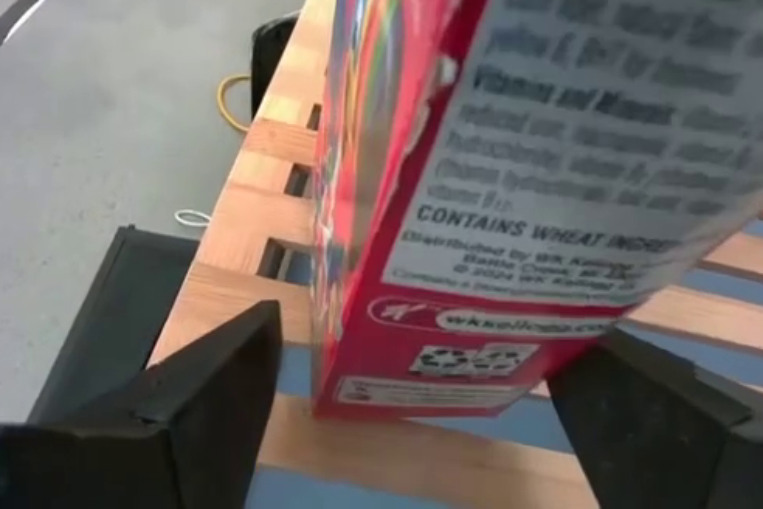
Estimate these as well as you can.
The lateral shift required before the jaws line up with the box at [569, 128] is 0.9 cm right.
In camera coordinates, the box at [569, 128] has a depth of 4.6 cm.
